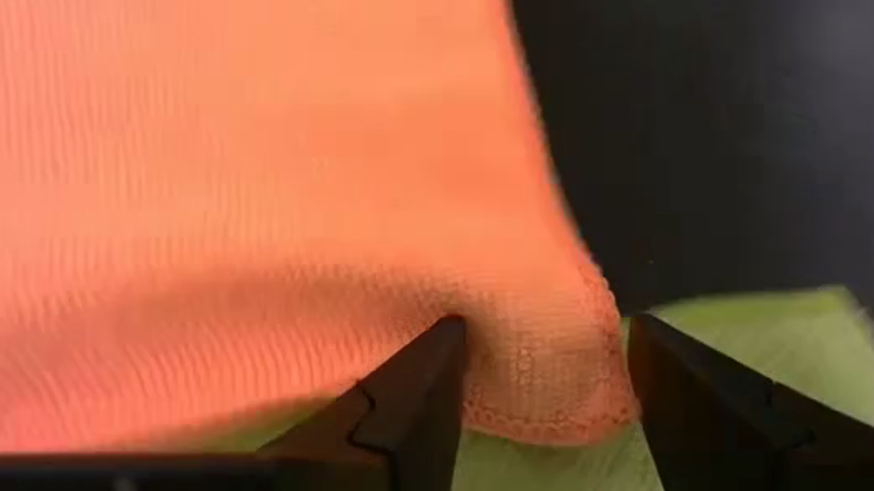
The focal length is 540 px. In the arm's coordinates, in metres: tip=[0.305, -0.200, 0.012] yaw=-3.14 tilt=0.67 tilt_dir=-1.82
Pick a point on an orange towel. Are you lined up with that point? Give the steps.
Orange towel: pixel (256, 186)
Spot straight below the gripper: (542, 347)
Offset right in the picture ≈ -0.066 m
Offset up in the picture ≈ 0.039 m
Picture right, in the arm's axes = (cos(yaw), sin(yaw)) = (cos(-3.14), sin(-3.14)) = (-1.000, -0.002)
Picture up, in the arm's axes = (-sin(yaw), cos(yaw)) = (0.002, -1.000)
Move = offset right × picture right + offset up × picture up = -0.066 × (-1.000, -0.002) + 0.039 × (0.002, -1.000) = (0.066, -0.039) m
Goal = tip + move = (0.305, -0.200) + (0.066, -0.039) = (0.371, -0.239) m
Length of the move = √(0.066² + (-0.039)²) = 0.077 m
Lined up (within 0.02 m)? 0.077 ≥ 0.02, so no
